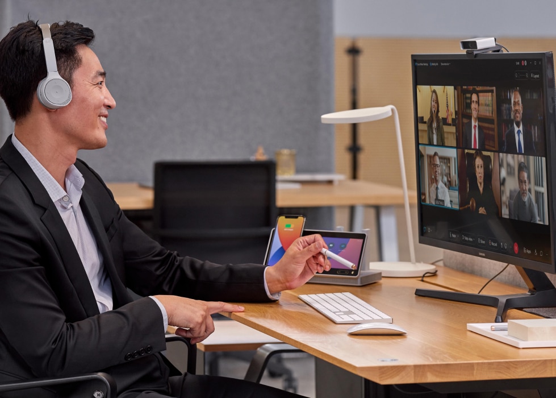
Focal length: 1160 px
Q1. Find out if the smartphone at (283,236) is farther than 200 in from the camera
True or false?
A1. false

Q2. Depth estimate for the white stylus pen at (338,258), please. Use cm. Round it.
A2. approximately 254 cm

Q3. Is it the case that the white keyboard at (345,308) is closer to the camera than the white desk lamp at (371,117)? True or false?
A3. true

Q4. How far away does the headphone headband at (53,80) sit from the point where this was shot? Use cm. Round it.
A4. approximately 235 cm

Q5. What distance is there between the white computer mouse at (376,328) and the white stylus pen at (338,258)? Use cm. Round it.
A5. approximately 31 cm

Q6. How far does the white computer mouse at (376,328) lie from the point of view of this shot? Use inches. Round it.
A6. approximately 89 in

